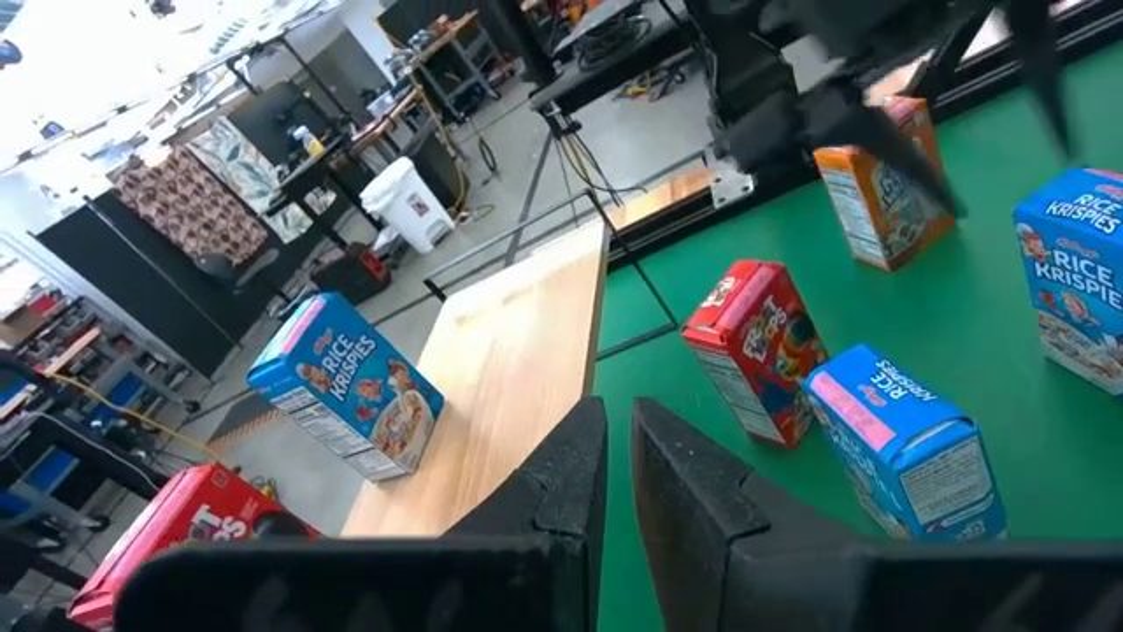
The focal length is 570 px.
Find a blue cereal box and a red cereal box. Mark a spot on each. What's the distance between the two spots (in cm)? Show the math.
Blue cereal box: pixel (334, 376), depth: about 37.1 cm
Red cereal box: pixel (750, 334), depth: about 36.9 cm
Offset in the image plane: about 27.3 cm
Depth offset = 37.1 - 36.9 = 0.2 cm
Total distance = sqrt(offset in the image plane^2 + depth offset^2) = sqrt(27.3^2 + 0.2^2) = 27.3 cm
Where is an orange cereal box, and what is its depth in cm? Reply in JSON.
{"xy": [895, 220], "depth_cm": 46.1}
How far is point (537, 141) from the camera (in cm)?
457.9
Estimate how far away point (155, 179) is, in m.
4.543
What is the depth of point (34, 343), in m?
4.257
